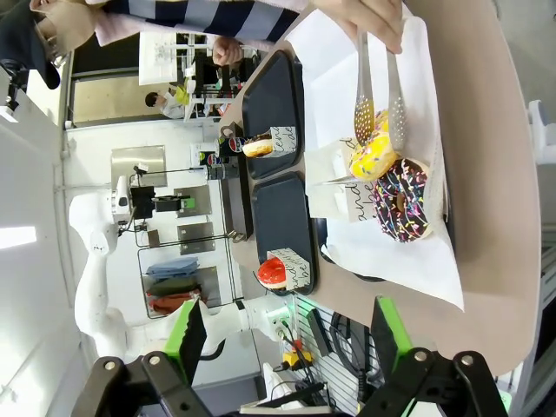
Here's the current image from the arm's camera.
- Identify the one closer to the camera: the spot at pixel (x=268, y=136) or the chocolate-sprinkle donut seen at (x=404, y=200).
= chocolate-sprinkle donut seen at (x=404, y=200)
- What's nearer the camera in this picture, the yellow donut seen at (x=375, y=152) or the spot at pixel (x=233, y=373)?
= yellow donut seen at (x=375, y=152)
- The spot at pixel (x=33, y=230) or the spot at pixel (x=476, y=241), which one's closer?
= spot at pixel (x=476, y=241)
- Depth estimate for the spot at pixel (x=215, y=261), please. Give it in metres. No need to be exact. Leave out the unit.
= 2.9
